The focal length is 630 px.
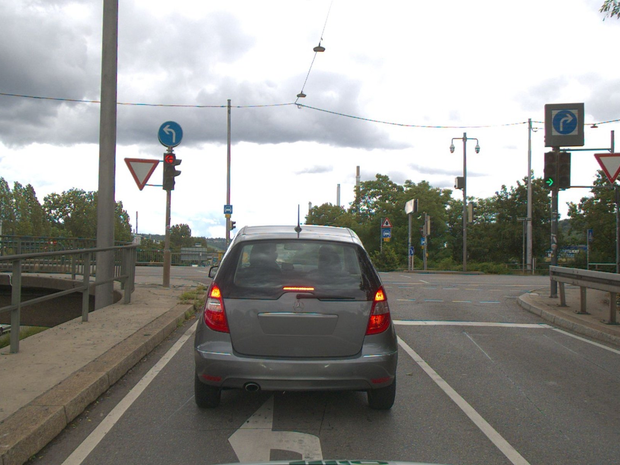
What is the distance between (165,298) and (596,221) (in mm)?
40846

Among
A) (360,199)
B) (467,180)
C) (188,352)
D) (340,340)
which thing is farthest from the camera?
(360,199)

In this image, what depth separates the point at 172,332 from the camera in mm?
9051

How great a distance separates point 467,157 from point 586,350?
21.9 meters

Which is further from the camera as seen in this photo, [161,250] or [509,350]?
[161,250]

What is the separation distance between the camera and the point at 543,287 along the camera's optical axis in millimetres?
18872

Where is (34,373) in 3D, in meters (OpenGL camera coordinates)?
(-2.52, -1.23, -5.70)

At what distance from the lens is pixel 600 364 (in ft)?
25.3

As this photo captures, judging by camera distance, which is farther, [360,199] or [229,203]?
[360,199]

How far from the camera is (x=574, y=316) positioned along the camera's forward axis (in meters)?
11.4

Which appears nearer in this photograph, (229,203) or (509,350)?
(509,350)

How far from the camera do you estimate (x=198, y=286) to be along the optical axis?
1571 cm

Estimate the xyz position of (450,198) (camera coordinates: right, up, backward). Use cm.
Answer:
(1290, 296, -5753)

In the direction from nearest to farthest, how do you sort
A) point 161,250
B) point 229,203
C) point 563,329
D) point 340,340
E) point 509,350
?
point 340,340 → point 509,350 → point 563,329 → point 161,250 → point 229,203

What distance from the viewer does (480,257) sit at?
51.4 m

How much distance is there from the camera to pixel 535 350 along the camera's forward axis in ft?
28.2

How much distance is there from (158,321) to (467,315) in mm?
6180

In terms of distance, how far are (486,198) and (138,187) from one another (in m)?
50.7

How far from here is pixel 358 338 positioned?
5086 mm

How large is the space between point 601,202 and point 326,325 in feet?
149

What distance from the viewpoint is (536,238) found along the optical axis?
49.2 meters

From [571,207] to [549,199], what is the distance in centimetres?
485

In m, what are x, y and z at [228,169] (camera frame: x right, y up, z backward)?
(-6.04, 4.45, -46.15)
